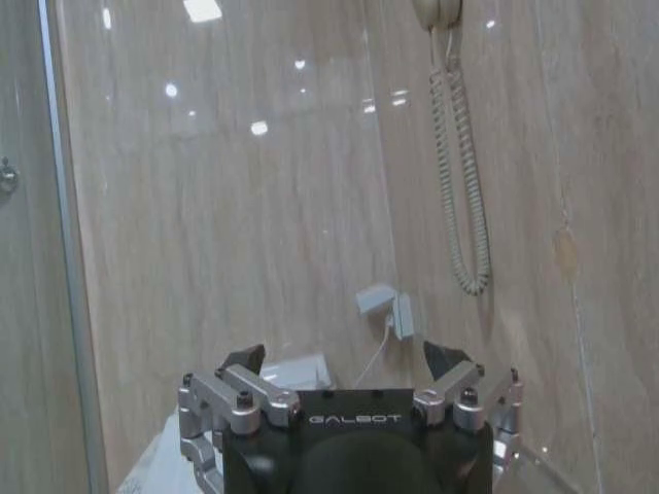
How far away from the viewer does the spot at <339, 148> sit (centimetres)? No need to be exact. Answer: 91 cm or so.
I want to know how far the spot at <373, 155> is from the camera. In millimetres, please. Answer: Estimated at 906 mm.
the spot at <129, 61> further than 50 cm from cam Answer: yes
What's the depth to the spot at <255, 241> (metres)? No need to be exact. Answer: The spot at <255, 241> sits about 0.91 m away.
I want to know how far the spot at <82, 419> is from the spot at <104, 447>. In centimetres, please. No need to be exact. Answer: It's about 8 cm.
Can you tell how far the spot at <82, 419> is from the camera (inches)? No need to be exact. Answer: Roughly 35 in.
